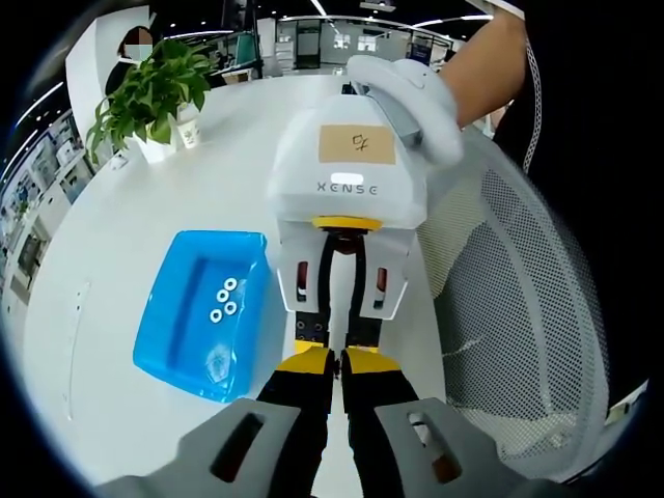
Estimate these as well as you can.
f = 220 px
For the surface at [261, 354] and the surface at [358, 169], whose distance to the camera is larger? Answer: The surface at [261, 354]
Does the surface at [320, 199] lie beyond 9cm of the camera? Reply YES or NO. Answer: NO
I want the depth gap: how far behind the surface at [467, 289] is the surface at [285, 81] (cm)? Answer: 78.0cm
Range to the surface at [467, 391] (cm)? Answer: 17.3cm
Give the depth of the surface at [268, 79] relative to the camera. [cm] Answer: 111.7cm
how far apart the surface at [261, 354] and the surface at [358, 169]
[cm] Answer: 20.1cm
distance the surface at [467, 391] and the surface at [268, 79]
[cm] Answer: 174.7cm
